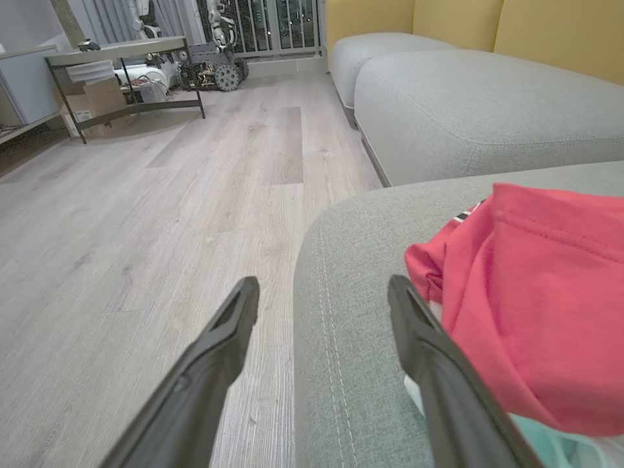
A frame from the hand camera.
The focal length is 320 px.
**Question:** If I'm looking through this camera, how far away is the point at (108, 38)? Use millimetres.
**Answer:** Around 2797 millimetres

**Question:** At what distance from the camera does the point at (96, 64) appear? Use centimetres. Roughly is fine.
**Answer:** Around 188 centimetres

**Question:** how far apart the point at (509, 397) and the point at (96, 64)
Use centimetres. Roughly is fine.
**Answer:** Around 244 centimetres

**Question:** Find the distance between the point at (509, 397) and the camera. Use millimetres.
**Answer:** Around 131 millimetres

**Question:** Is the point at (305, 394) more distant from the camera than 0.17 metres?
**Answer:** Yes

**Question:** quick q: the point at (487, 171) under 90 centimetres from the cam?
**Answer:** Yes

